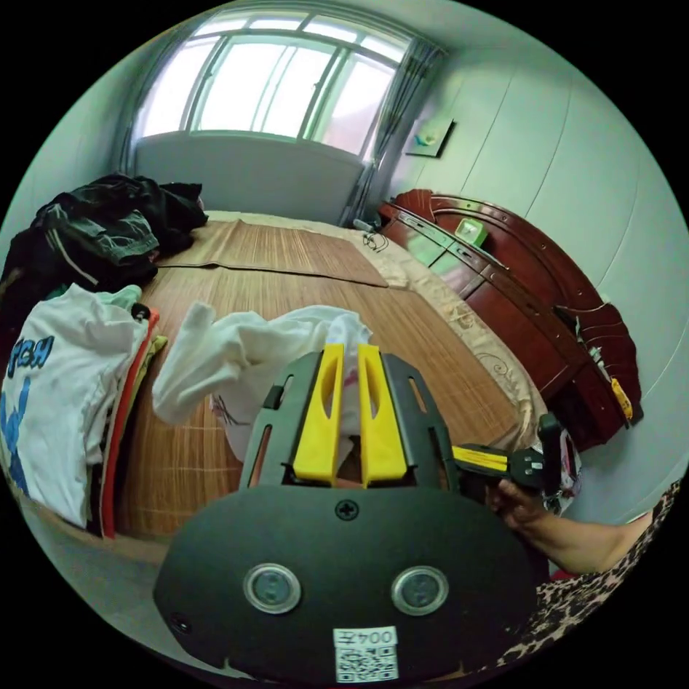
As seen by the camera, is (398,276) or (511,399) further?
(398,276)

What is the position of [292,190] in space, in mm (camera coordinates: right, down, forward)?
(-526, -1563, 1716)

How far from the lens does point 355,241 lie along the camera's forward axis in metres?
1.397

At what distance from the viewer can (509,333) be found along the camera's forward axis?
2.575ft

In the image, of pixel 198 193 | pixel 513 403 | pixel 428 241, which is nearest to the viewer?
pixel 513 403

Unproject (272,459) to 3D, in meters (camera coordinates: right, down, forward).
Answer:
(-0.025, 0.039, 0.062)

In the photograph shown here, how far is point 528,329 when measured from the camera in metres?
0.717

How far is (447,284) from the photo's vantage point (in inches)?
43.02

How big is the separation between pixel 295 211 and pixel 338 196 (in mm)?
495

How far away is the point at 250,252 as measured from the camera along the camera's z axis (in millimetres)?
789

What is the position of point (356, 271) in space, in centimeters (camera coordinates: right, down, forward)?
(6.0, -35.6, 96.8)

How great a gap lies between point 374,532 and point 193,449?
1.142 feet

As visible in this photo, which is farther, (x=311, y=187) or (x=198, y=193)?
(x=311, y=187)

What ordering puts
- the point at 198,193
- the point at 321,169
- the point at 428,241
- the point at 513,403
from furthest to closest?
1. the point at 321,169
2. the point at 428,241
3. the point at 198,193
4. the point at 513,403

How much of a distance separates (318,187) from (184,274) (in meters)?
1.882

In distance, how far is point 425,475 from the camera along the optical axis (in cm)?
5.7

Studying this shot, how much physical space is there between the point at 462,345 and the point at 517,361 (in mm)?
290

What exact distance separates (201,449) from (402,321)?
28.57 inches

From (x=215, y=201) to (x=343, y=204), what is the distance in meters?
1.344

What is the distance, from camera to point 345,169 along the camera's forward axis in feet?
5.686

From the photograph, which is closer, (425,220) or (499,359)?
(499,359)

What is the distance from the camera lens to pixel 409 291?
3.345ft

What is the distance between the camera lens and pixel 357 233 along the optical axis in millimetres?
1558
